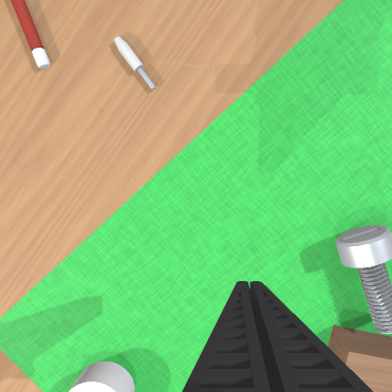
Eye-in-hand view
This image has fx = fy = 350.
> What left/right and up/down correction puts the plug dead ahead of the jaws, in metres? Just the number. Count right and down as positive.
[-0.077, -0.131]
> Does the cylinder lie on the left-hand or right-hand side of the gripper?
left
> Which side would I find the bolt on relative to my fingers, left or right?
right
> How far ahead along the tool axis is the bolt from the TCP, in metres? Just the number.
0.092
> I'd like to know the vertical offset, gripper frame, from my fingers' line to the cylinder. I need it in metres. Just the number. Positive means down.
0.108
